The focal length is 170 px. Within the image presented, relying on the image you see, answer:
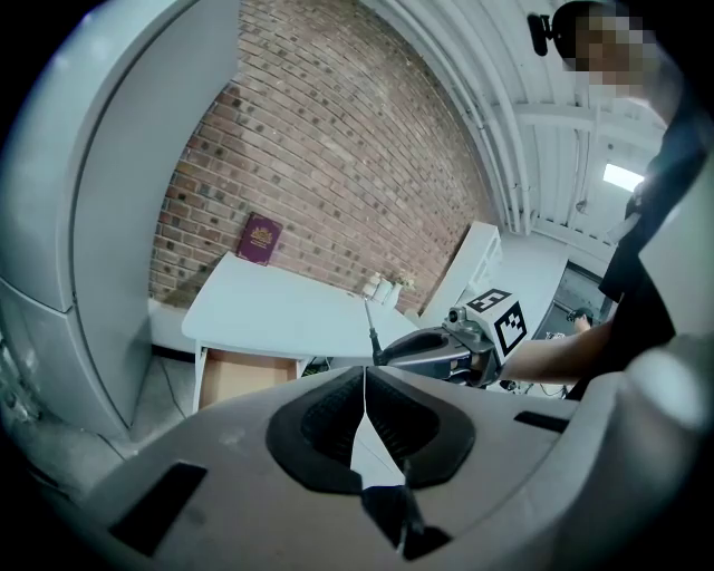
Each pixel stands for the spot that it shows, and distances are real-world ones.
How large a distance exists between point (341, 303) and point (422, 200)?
38.05 inches

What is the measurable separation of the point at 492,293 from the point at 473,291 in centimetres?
180.7

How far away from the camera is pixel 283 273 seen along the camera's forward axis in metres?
0.826

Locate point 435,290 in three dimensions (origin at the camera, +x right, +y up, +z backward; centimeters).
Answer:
(83.2, -5.3, -177.8)

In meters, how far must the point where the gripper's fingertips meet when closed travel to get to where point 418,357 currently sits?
0.107

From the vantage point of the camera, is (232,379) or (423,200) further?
(423,200)

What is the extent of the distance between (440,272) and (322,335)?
153.4cm

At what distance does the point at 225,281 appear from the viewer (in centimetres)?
47.1

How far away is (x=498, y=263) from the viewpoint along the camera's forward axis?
1.834 m

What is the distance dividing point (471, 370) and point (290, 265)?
90.5cm

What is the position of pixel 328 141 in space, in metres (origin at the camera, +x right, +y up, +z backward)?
(-0.159, 0.725, -0.685)

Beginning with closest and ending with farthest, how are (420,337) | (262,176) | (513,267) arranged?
(420,337) < (262,176) < (513,267)

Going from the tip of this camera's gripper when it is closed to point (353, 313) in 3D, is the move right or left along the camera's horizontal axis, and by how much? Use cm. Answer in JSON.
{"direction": "left", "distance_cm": 4.5}

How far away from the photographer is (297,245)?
85.6 cm

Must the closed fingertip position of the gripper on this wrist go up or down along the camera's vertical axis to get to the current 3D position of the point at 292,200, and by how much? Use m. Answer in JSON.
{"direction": "up", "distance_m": 0.474}

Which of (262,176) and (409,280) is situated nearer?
(262,176)

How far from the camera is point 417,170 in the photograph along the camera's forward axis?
1.013 m

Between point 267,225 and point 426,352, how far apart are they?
0.804 meters

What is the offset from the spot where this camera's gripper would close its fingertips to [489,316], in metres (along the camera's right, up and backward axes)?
(0.141, 0.018, -0.057)

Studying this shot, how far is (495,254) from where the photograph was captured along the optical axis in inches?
64.55

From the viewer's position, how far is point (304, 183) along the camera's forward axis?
28.86 inches

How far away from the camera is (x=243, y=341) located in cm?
32.0

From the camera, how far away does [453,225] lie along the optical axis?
1479mm

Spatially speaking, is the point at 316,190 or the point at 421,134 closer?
the point at 316,190

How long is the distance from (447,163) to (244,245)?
1557 millimetres

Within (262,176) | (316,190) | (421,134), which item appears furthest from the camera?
(421,134)

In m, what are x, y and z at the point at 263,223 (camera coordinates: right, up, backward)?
(-0.440, 0.285, -0.685)
